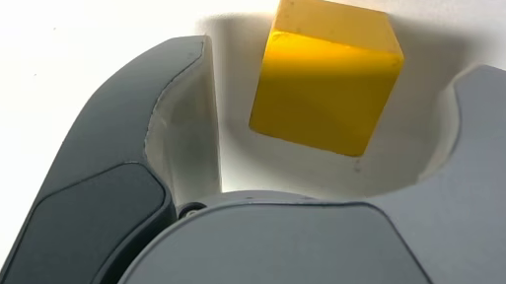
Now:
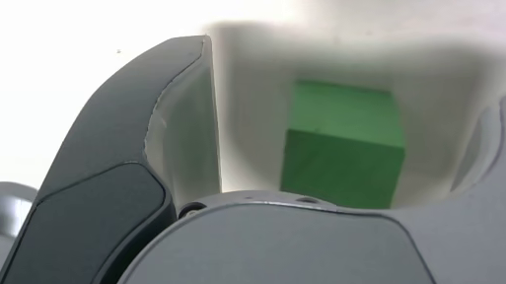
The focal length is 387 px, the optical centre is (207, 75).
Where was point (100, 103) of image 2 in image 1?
on the gripper
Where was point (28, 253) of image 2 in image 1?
on the gripper
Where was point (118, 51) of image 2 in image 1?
hidden
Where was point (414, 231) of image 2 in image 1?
on the gripper
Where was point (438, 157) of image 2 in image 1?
hidden
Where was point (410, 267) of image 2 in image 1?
on the gripper
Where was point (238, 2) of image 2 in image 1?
hidden
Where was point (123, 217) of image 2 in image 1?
on the gripper
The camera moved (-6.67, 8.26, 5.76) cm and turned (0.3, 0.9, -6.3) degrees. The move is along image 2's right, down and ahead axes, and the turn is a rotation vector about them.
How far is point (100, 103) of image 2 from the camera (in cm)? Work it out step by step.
Same point in image 1: it moves with the camera, so can't triangulate
Estimated depth ≈ 9.1 cm
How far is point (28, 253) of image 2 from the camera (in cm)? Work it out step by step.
Same point in image 1: it moves with the camera, so can't triangulate
Estimated depth ≈ 6.2 cm
